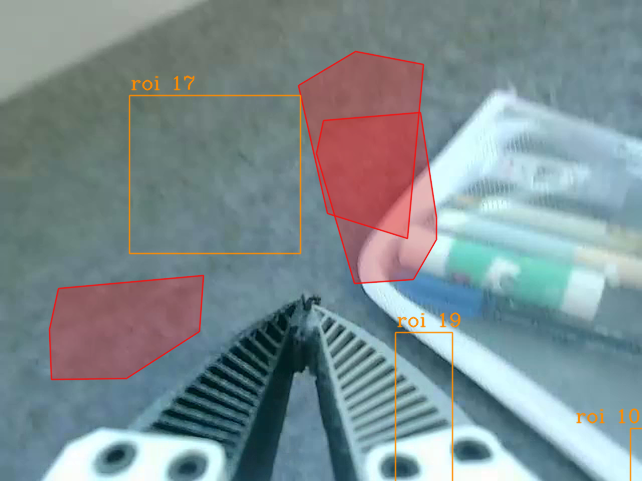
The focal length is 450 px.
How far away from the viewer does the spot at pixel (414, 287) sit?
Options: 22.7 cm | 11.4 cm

22.7 cm

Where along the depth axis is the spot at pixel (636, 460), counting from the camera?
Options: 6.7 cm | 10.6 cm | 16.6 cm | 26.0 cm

16.6 cm

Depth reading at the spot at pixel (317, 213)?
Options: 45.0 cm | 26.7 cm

26.7 cm

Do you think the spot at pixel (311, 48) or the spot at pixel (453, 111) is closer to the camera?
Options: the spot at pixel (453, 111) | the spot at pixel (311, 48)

the spot at pixel (453, 111)

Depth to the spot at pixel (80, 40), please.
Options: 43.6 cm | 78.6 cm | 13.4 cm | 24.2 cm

43.6 cm

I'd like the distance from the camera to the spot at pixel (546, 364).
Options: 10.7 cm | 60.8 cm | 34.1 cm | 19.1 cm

19.1 cm

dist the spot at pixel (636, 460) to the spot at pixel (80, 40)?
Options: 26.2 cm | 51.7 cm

51.7 cm

